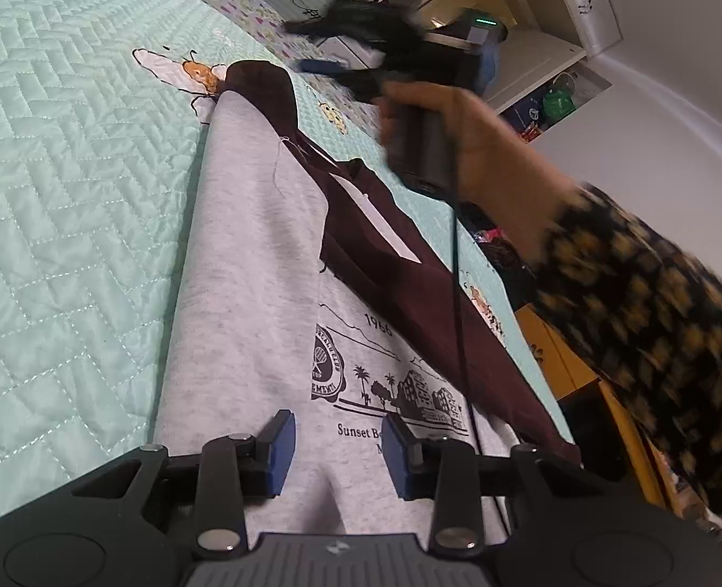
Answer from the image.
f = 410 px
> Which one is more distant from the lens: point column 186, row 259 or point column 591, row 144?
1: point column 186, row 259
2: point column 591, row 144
2: point column 591, row 144
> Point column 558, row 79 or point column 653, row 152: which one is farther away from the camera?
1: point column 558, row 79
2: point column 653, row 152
1: point column 558, row 79
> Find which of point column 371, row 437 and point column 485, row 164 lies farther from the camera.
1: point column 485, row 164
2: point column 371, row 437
1: point column 485, row 164
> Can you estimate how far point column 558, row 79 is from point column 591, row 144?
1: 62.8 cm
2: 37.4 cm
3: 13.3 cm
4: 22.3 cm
1: 62.8 cm
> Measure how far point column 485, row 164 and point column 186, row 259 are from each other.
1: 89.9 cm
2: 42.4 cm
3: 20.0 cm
3: 20.0 cm
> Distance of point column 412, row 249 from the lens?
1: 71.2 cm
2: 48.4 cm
2: 48.4 cm
